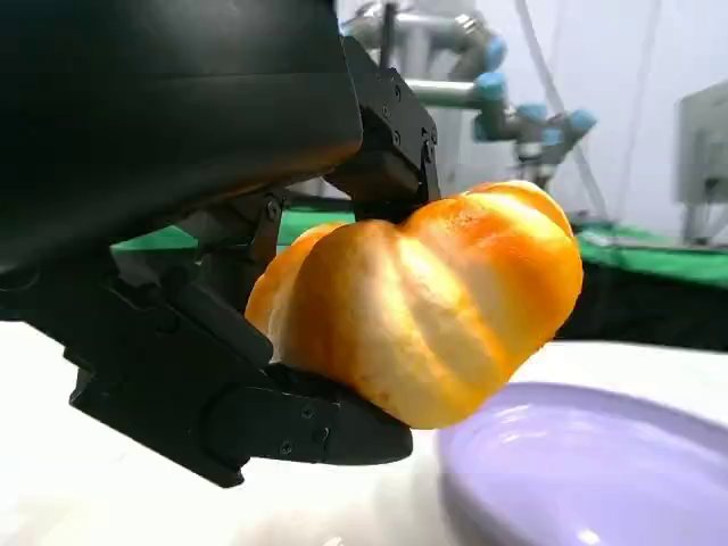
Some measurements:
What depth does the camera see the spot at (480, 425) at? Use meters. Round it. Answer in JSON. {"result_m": 0.28}
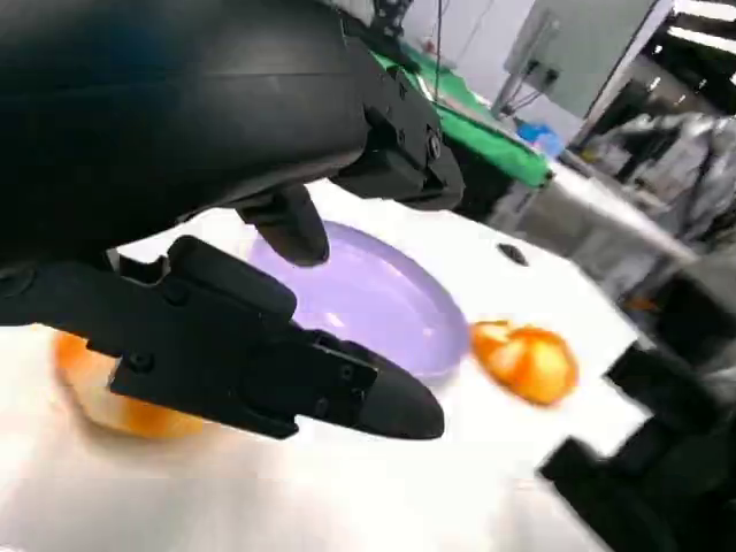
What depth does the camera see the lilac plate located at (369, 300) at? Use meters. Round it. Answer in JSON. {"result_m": 0.41}
